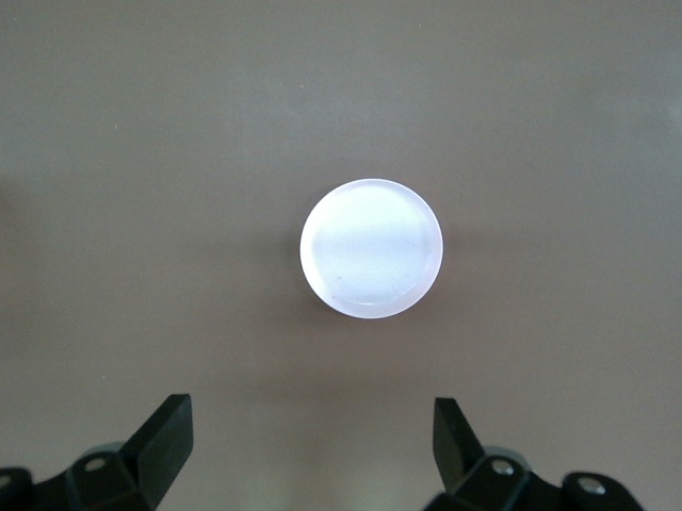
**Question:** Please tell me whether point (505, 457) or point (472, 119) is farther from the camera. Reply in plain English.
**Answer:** Checking point (505, 457) against point (472, 119), the farther from the camera turns out to be point (472, 119).

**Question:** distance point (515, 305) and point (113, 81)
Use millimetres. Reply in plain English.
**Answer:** The Euclidean distance from point (515, 305) to point (113, 81) measures 598 mm.

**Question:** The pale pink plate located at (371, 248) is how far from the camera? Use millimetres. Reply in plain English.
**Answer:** The estimated depth of the pale pink plate located at (371, 248) from the camera is 546 mm.

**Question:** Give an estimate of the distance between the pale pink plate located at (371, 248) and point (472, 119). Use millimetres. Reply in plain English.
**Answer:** The vector from the pale pink plate located at (371, 248) to point (472, 119) has a length of 207 mm.

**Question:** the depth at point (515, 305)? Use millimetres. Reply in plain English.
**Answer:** From where the picture was taken, point (515, 305) is about 569 mm away.

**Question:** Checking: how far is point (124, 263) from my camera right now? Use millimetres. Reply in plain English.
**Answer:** From where the picture was taken, point (124, 263) is about 553 mm away.

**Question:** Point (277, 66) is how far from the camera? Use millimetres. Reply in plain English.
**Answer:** The distance between the lens and point (277, 66) is 504 mm.

